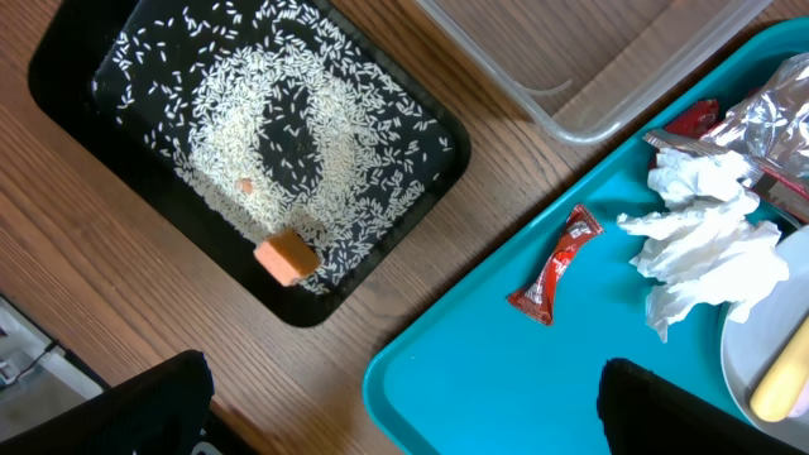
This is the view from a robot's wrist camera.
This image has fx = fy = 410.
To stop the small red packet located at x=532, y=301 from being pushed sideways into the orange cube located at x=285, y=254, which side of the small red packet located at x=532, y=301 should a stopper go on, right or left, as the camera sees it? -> left
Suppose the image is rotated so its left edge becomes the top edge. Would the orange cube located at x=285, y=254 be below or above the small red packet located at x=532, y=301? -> above
